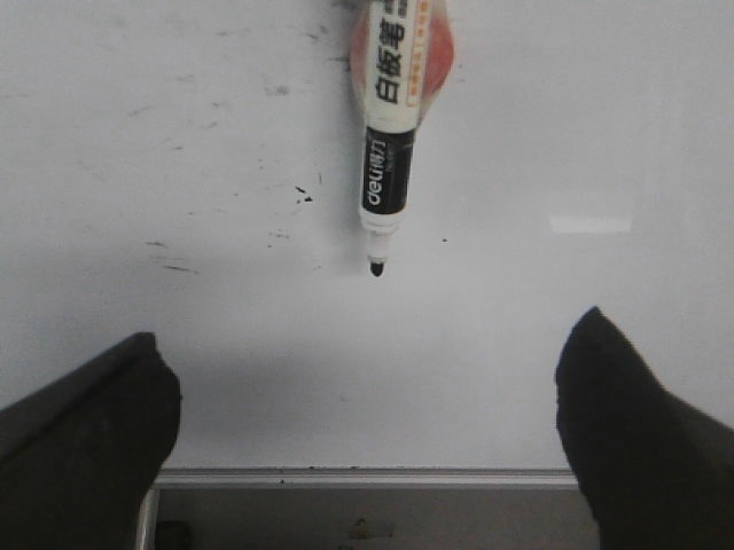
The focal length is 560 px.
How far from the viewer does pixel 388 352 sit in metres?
0.260

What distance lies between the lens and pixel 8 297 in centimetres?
24.1

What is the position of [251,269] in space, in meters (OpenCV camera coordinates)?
(-0.048, 0.008, 0.231)

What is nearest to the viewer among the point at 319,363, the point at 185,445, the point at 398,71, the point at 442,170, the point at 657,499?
the point at 657,499

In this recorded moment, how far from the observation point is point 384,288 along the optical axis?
0.236 metres

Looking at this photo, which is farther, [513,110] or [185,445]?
[185,445]

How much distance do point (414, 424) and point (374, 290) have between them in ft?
0.307

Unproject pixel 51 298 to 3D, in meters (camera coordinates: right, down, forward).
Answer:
(-0.135, 0.021, 0.241)

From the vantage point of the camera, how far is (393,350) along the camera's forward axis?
10.19 inches

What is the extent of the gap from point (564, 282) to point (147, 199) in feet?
0.545

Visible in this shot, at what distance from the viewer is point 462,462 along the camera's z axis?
1.008ft

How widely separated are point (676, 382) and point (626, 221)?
9.8 centimetres

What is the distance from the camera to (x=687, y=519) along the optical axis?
67 millimetres

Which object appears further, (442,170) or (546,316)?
(546,316)

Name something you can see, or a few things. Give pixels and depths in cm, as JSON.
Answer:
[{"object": "whiteboard", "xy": [172, 138], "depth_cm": 19.4}, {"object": "white marker", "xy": [388, 126], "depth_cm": 16.5}]

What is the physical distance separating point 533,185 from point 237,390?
0.172 m

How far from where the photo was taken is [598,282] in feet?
0.752

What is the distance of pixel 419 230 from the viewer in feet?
0.712
